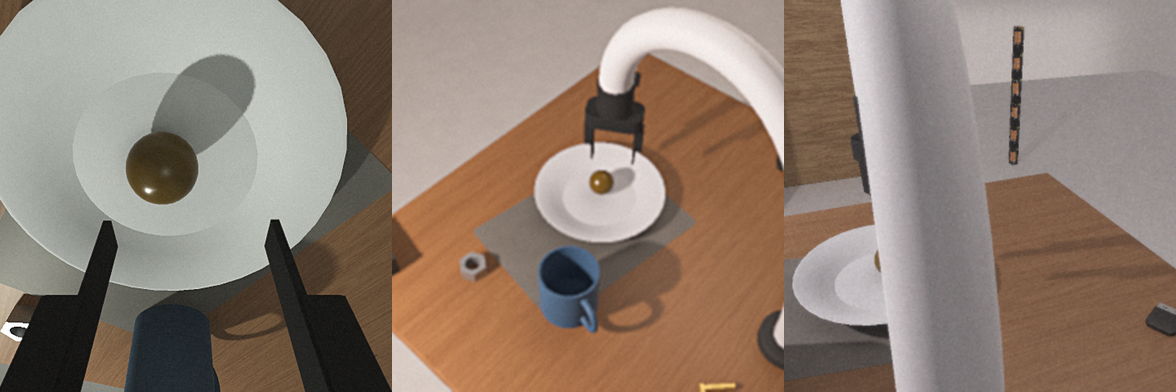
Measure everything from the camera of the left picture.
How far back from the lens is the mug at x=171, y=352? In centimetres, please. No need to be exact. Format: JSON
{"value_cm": 26}

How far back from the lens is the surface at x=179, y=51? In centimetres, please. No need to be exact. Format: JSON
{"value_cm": 15}

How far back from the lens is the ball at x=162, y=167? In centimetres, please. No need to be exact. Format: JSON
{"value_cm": 15}

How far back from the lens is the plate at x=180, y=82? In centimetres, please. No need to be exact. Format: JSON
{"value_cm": 16}

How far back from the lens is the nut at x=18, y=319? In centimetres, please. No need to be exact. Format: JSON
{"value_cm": 28}

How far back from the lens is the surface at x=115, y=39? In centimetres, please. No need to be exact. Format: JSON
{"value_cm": 14}

